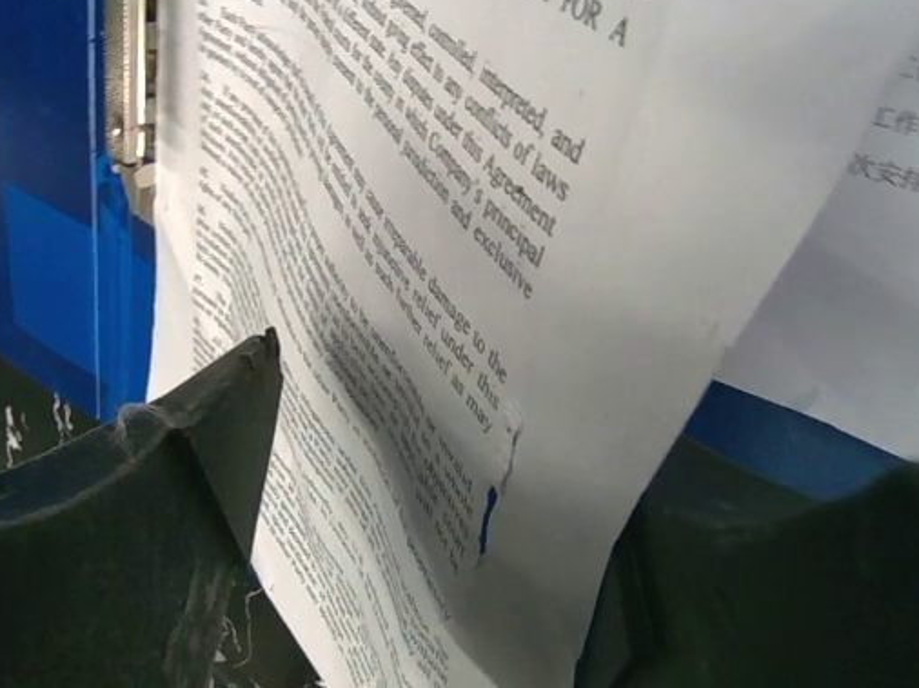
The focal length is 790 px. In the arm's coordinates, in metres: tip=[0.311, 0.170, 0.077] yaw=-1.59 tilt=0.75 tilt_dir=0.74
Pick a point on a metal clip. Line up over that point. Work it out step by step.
Metal clip: pixel (131, 35)
Where the gripper would land: (528, 260)
Offset right in the image ≈ -0.123 m
Offset up in the image ≈ 0.051 m
Image right, in the arm's axes = (cos(yaw), sin(yaw)) = (cos(-1.59), sin(-1.59)) = (-0.019, -1.000)
Image up, in the arm's axes = (-sin(yaw), cos(yaw)) = (1.000, -0.019)
Move = offset right × image right + offset up × image up = -0.123 × (-0.019, -1.000) + 0.051 × (1.000, -0.019) = (0.053, 0.122) m
Target = tip + move = (0.311, 0.170) + (0.053, 0.122) = (0.364, 0.292) m
Distance to move = √(0.053² + 0.122²) = 0.133 m
Lined up already (within 0.02 m)? 0.133 ≥ 0.02, so no
